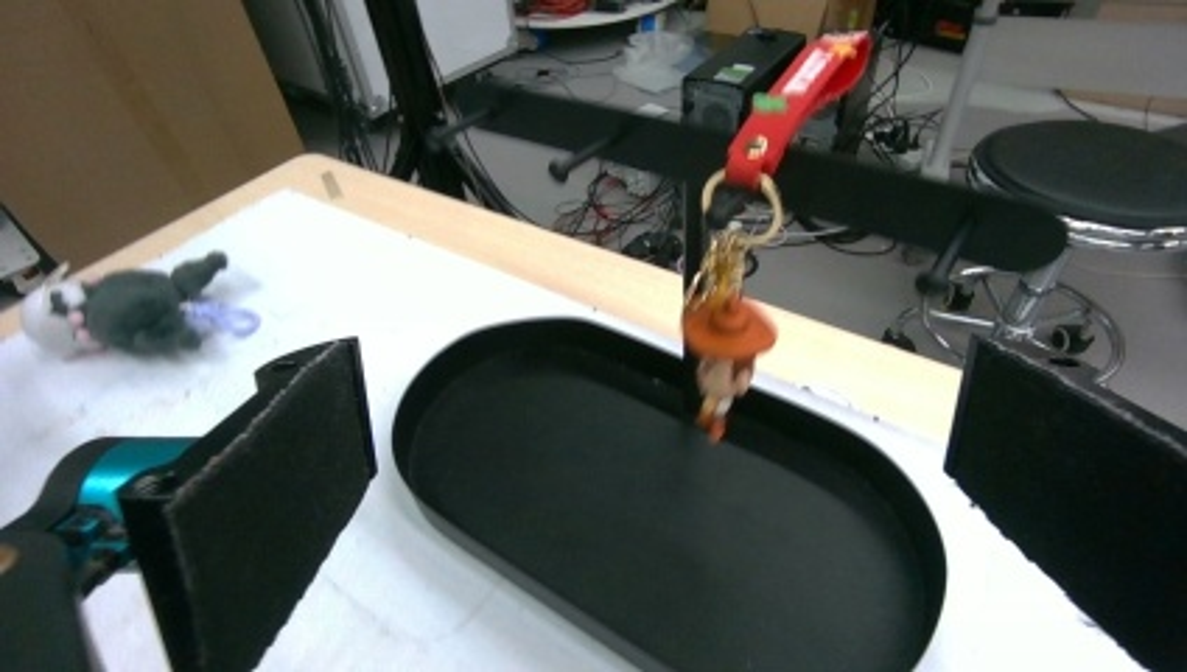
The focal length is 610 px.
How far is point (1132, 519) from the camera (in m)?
0.066
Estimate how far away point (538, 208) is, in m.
1.763
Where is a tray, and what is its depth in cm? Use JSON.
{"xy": [740, 553], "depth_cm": 30.3}
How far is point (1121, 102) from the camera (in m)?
1.821
